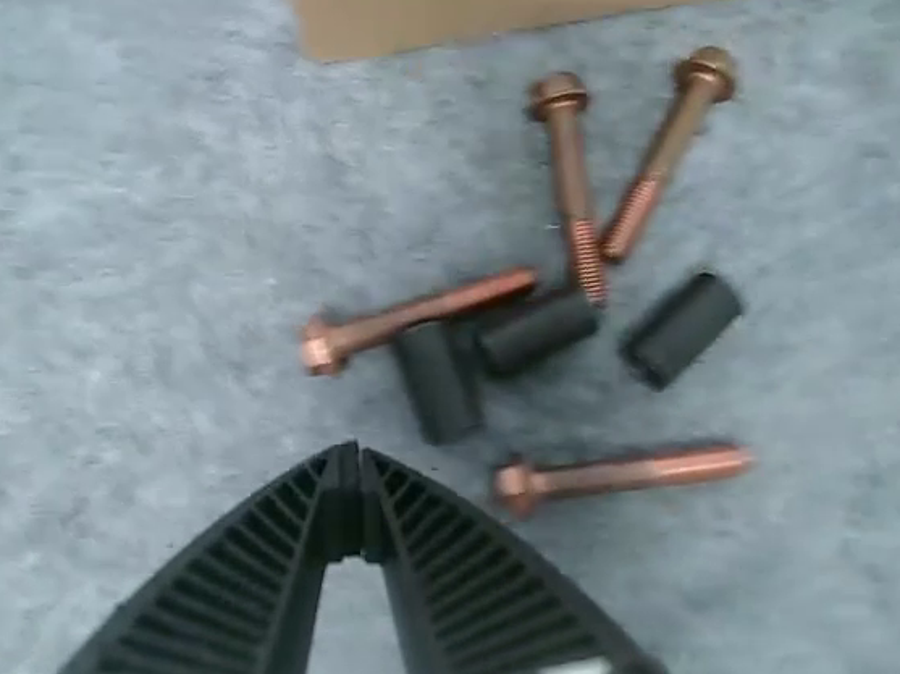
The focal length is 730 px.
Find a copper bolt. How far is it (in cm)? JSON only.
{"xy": [705, 78], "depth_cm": 23.3}
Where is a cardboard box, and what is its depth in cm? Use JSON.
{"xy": [361, 2], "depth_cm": 22.0}
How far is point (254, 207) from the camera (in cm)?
23.8
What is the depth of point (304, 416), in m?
0.224
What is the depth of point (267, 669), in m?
0.077
